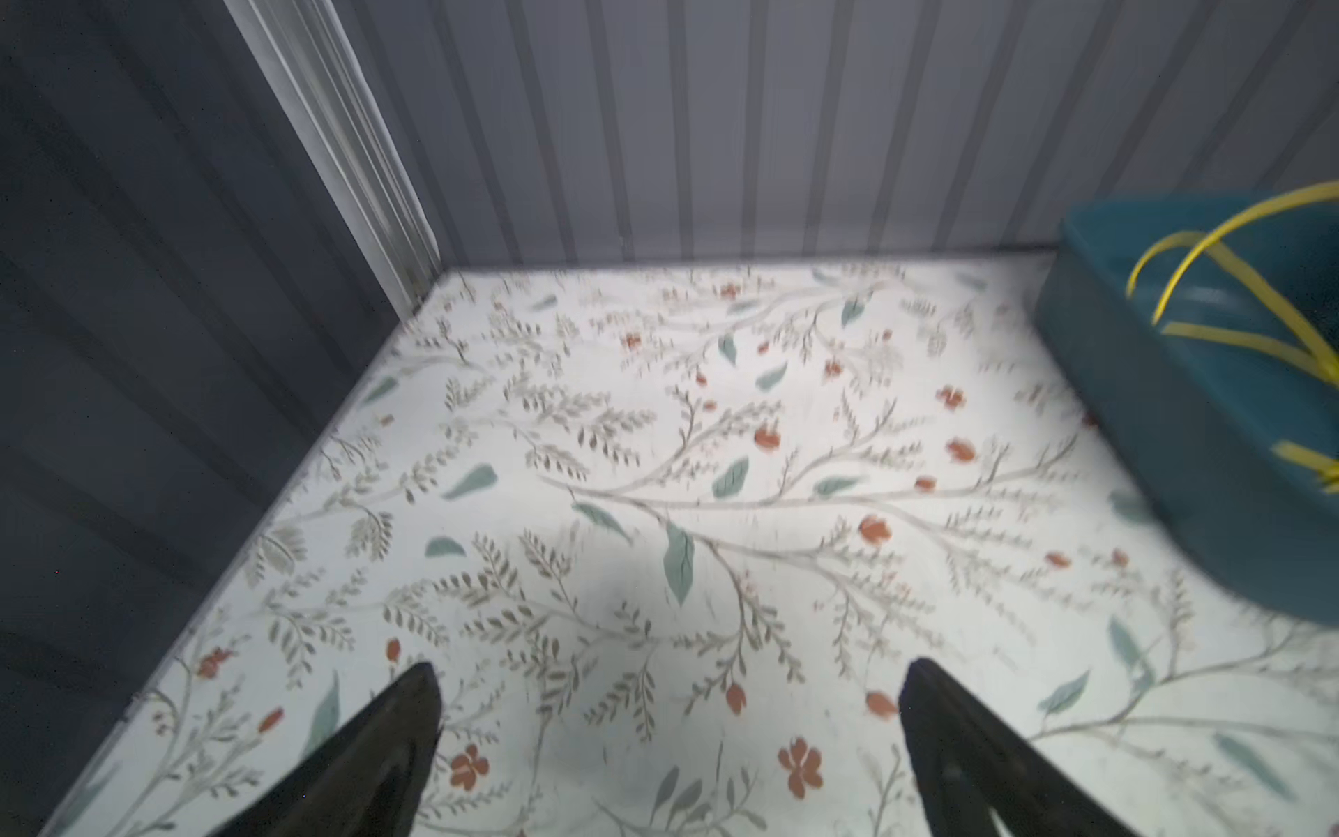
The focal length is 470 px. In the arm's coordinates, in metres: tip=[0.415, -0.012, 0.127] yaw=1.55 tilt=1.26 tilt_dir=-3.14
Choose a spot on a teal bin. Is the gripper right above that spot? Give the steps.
Teal bin: pixel (1194, 448)
Going straight down, the gripper lands at: (691, 800)
Gap right in the image ~ 0.224 m
Gap up in the image ~ 0.103 m
Image right, in the arm's axes = (cos(yaw), sin(yaw)) = (cos(1.55), sin(1.55)) = (0.021, 1.000)
Image up, in the arm's axes = (-sin(yaw), cos(yaw)) = (-1.000, 0.021)
Move = gap right * image right + gap up * image up = 0.224 * (0.021, 1.000) + 0.103 * (-1.000, 0.021) = (-0.098, 0.226) m
Goal = tip + move = (0.415, -0.012) + (-0.098, 0.226) = (0.317, 0.214) m
Distance to move = sqrt((-0.098)**2 + 0.226**2) = 0.246 m
Lined up (within 0.02 m)? 0.246 >= 0.02, so no
